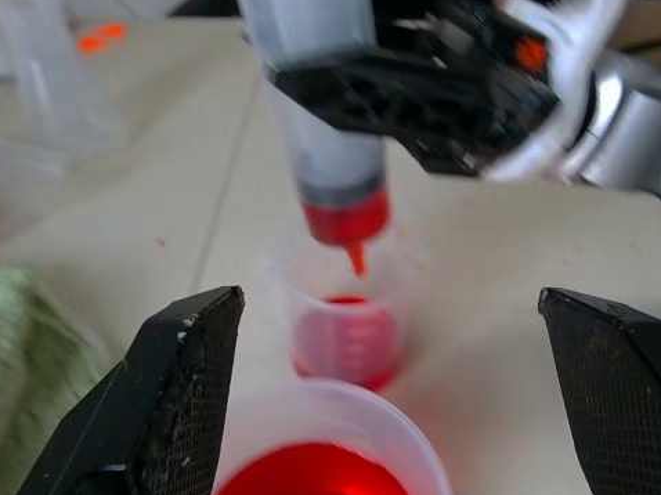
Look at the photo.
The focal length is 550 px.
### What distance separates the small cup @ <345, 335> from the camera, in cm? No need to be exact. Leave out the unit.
29

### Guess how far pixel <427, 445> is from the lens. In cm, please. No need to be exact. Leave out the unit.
19

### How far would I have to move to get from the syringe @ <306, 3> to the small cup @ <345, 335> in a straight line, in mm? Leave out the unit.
170

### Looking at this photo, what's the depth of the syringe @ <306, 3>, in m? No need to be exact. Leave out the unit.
0.17

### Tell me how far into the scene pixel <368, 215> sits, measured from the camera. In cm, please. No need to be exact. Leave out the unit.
23

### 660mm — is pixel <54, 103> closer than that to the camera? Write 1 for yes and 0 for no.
1

